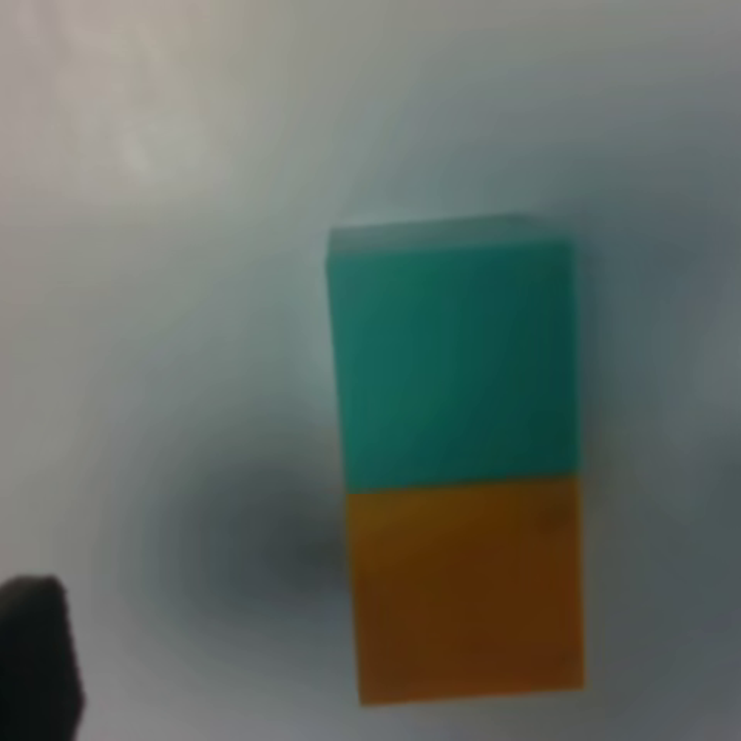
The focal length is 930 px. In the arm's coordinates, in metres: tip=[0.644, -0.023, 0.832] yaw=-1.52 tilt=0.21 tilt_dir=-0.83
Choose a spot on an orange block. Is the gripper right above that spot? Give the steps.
Orange block: at (466, 582)
Where the gripper would land: (391, 494)
Offset right in the picture ≈ 0.013 m
Offset up in the picture ≈ -0.017 m
Picture right, in the arm's axes = (cos(yaw), sin(yaw)) = (cos(-1.52), sin(-1.52)) = (0.051, -0.999)
Picture up, in the arm's axes = (-sin(yaw), cos(yaw)) = (0.999, 0.051)
Move = offset right × picture right + offset up × picture up = 0.013 × (0.051, -0.999) + (-0.017) × (0.999, 0.051) = (-0.016, -0.014) m
Goal = tip + move = (0.644, -0.023) + (-0.016, -0.014) = (0.628, -0.037) m
Distance to move = √((-0.016)² + (-0.014)²) = 0.021 m
Lined up (within 0.02 m)? 0.021 ≥ 0.02, so no
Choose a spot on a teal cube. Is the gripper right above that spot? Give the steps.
Teal cube: at (454, 312)
Where the gripper would land: (391, 494)
Offset right in the picture ≈ 0.011 m
Offset up in the picture ≈ 0.032 m
Picture right, in the arm's axes = (cos(yaw), sin(yaw)) = (cos(-1.52), sin(-1.52)) = (0.051, -0.999)
Picture up, in the arm's axes = (-sin(yaw), cos(yaw)) = (0.999, 0.051)
Move = offset right × picture right + offset up × picture up = 0.011 × (0.051, -0.999) + 0.032 × (0.999, 0.051) = (0.033, -0.009) m
Goal = tip + move = (0.644, -0.023) + (0.033, -0.009) = (0.677, -0.032) m
Distance to move = √(0.033² + (-0.009)²) = 0.034 m
Lined up (within 0.02 m)? 0.034 ≥ 0.02, so no
